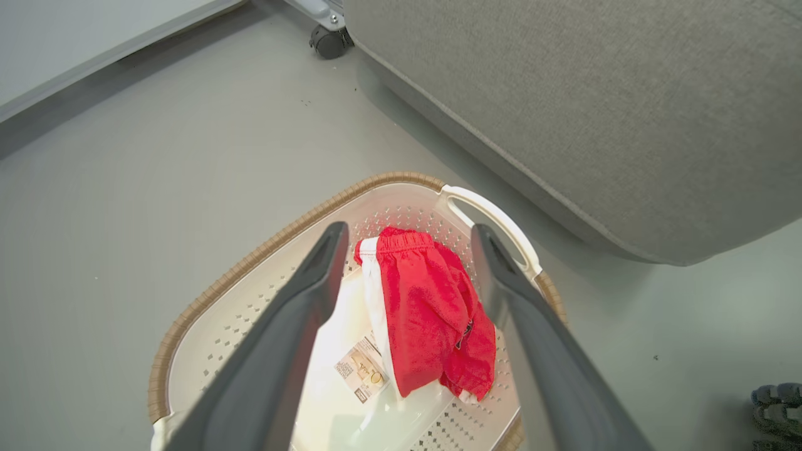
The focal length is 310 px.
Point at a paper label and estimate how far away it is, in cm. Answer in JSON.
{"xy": [360, 368], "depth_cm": 35.8}
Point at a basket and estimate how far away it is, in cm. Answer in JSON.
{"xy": [402, 199], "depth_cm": 32.1}
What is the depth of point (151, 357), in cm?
35.5
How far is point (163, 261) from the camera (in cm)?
40.7
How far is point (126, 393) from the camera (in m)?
0.34
